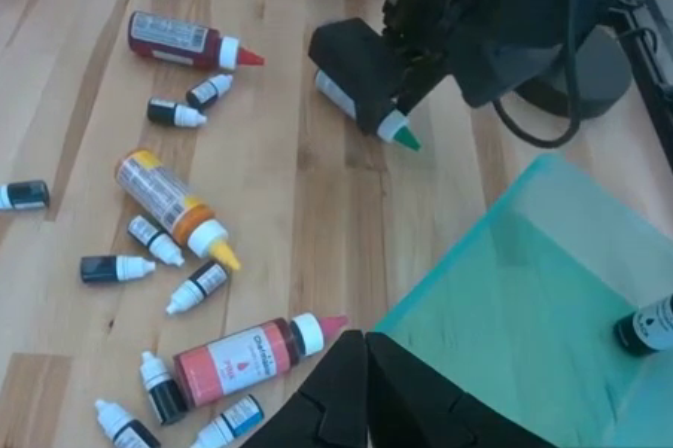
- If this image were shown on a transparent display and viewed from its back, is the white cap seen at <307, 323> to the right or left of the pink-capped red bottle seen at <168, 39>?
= left
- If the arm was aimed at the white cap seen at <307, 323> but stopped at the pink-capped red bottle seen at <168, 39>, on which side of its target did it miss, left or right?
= left
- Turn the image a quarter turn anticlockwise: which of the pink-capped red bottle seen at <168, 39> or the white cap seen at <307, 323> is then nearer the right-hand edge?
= the white cap
